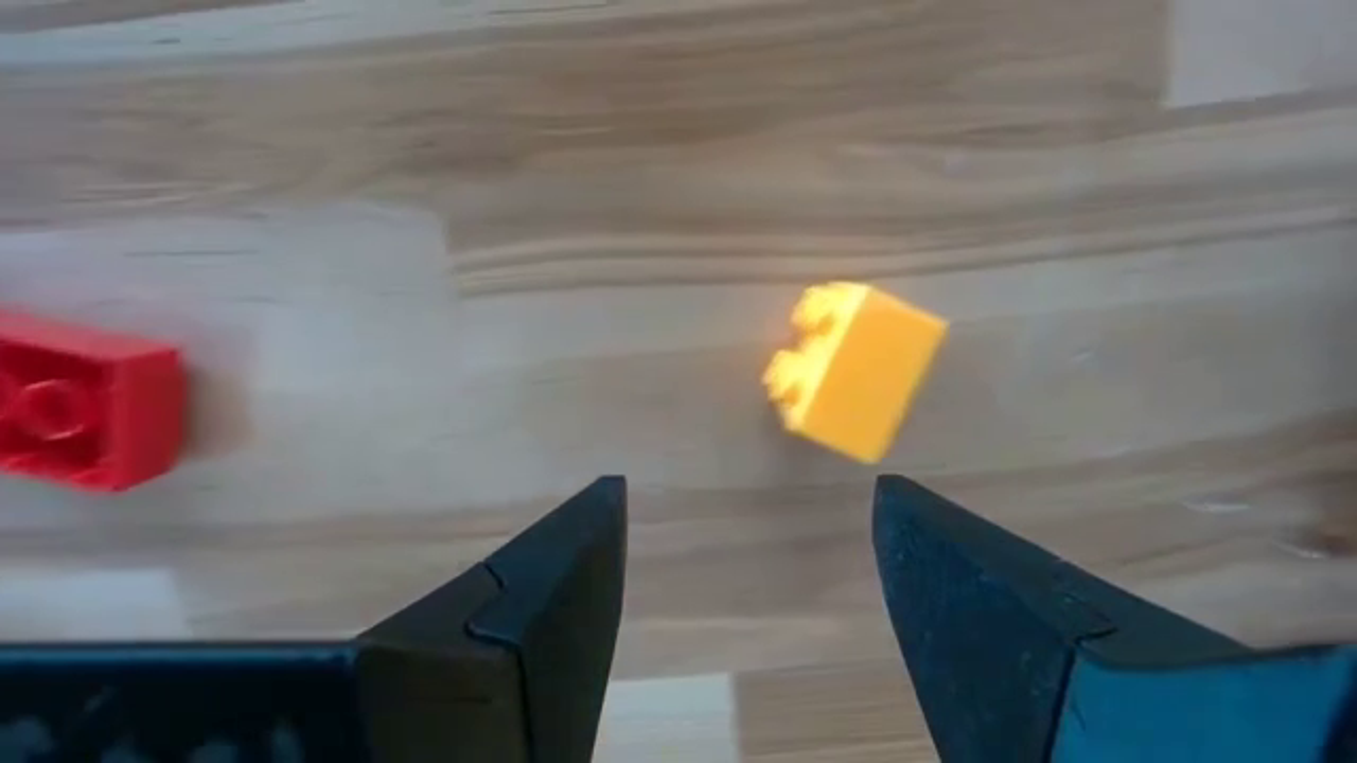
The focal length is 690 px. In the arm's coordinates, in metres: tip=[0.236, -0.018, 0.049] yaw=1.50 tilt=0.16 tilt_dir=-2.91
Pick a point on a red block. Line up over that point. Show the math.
Red block: at (87, 414)
Going straight down, the gripper lands at: (748, 405)
Error right in the picture ≈ -0.148 m
Error up in the picture ≈ 0.002 m
Picture right, in the arm's axes = (cos(yaw), sin(yaw)) = (cos(1.50), sin(1.50)) = (0.071, 0.997)
Picture up, in the arm's axes = (-sin(yaw), cos(yaw)) = (-0.997, 0.071)
Move = error right · picture right + error up · picture up = -0.148 · (0.071, 0.997) + 0.002 · (-0.997, 0.071) = (-0.013, -0.147) m
Target = tip + move = (0.236, -0.018) + (-0.013, -0.147) = (0.223, -0.165) m
Distance to move = √((-0.013)² + (-0.147)²) = 0.148 m
Lined up before the move (within 0.02 m)? 0.148 ≥ 0.02, so no
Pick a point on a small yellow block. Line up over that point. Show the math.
Small yellow block: at (853, 371)
Going straight down, the gripper lands at: (748, 405)
Error right in the picture ≈ 0.020 m
Error up in the picture ≈ 0.014 m
Picture right, in the arm's axes = (cos(yaw), sin(yaw)) = (cos(1.50), sin(1.50)) = (0.071, 0.997)
Picture up, in the arm's axes = (-sin(yaw), cos(yaw)) = (-0.997, 0.071)
Move = error right · picture right + error up · picture up = 0.020 · (0.071, 0.997) + 0.014 · (-0.997, 0.071) = (-0.013, 0.021) m
Target = tip + move = (0.236, -0.018) + (-0.013, 0.021) = (0.223, 0.003) m
Distance to move = √((-0.013)² + 0.021²) = 0.025 m
Lined up before the move (within 0.02 m)? 0.025 ≥ 0.02, so no
